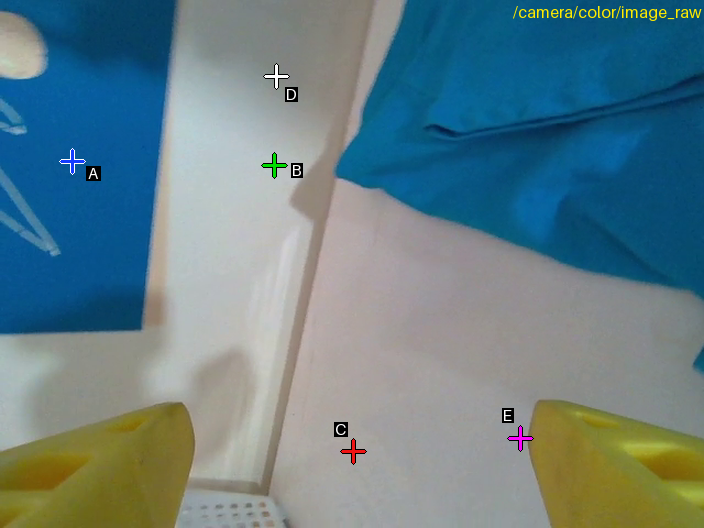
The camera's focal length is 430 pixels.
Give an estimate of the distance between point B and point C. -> About 22.7 centimetres
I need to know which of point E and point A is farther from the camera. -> Point A
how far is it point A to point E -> About 31.4 centimetres
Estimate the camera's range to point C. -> About 31.0 centimetres
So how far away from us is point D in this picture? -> About 32.8 centimetres
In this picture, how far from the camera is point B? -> About 35.0 centimetres
